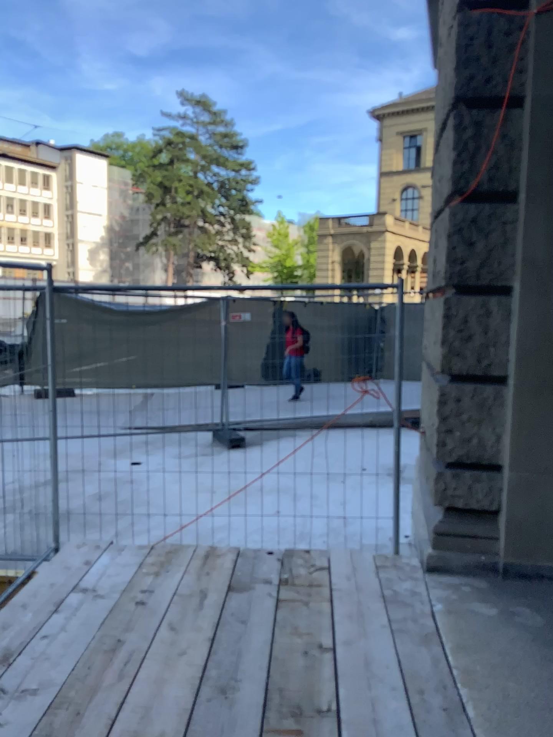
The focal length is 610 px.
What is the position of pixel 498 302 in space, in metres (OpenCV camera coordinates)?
(1.24, -0.32, 3.40)

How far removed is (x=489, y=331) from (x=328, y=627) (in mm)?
1803

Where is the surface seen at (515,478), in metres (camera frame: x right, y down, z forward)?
(1.32, 0.65, 3.36)

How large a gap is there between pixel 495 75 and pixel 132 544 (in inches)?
137

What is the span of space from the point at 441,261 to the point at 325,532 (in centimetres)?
247

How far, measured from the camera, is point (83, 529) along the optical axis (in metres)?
4.10

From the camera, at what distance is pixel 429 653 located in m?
2.72

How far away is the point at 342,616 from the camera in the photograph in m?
3.05

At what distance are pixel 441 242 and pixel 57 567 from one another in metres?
2.90

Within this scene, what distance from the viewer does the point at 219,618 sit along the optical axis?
3006 millimetres

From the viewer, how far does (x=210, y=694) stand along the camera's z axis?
2.43m

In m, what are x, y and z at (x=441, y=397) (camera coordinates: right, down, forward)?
(0.96, 0.21, 3.55)

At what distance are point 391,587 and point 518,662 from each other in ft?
2.71

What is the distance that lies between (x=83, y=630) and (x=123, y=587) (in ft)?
1.46

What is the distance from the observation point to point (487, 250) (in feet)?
11.1

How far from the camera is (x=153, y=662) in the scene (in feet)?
8.68

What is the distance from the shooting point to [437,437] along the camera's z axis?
356 cm

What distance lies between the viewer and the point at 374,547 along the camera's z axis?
4551mm
